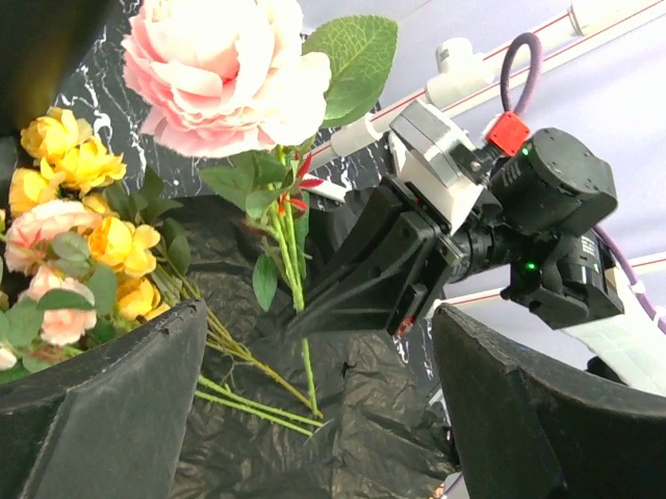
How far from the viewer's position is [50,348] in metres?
0.360

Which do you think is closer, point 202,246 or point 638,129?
point 202,246

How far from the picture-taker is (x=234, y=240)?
0.548 metres

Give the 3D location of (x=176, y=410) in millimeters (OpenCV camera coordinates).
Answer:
(-41, 42, 117)

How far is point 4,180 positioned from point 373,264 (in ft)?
1.126

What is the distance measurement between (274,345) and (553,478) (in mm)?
531

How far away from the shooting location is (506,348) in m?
0.100

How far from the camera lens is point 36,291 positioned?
1.107 ft

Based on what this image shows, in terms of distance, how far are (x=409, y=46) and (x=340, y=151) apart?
0.495m

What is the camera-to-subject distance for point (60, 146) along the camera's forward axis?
0.392m

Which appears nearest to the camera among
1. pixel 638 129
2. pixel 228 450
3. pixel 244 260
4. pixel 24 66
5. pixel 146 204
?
pixel 24 66

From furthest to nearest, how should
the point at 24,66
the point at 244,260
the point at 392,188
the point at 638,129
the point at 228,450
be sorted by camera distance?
the point at 638,129
the point at 244,260
the point at 228,450
the point at 24,66
the point at 392,188

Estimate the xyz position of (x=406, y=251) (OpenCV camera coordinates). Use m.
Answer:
(0.044, 0.001, 0.274)

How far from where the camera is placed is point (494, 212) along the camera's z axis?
0.311 m

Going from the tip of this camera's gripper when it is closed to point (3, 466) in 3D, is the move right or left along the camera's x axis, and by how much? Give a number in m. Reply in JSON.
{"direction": "left", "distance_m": 0.036}

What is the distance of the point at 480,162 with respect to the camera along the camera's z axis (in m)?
0.249

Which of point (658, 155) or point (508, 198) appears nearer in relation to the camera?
point (508, 198)

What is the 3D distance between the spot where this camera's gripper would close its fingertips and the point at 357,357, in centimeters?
58.3

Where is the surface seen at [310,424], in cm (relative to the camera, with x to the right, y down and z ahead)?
(-3.0, 23.6, 60.1)

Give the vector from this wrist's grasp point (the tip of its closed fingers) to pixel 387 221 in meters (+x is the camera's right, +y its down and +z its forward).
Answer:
(0.041, -0.037, 0.143)

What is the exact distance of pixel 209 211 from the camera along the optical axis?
526mm

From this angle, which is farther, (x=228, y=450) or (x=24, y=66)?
(x=228, y=450)

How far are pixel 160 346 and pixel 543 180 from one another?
0.831 feet

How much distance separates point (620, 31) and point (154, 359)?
0.906 m

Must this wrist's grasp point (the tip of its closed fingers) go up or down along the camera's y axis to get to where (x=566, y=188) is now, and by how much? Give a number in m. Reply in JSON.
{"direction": "up", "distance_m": 0.056}

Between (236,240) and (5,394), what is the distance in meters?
0.484

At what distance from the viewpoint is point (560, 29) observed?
41.3cm
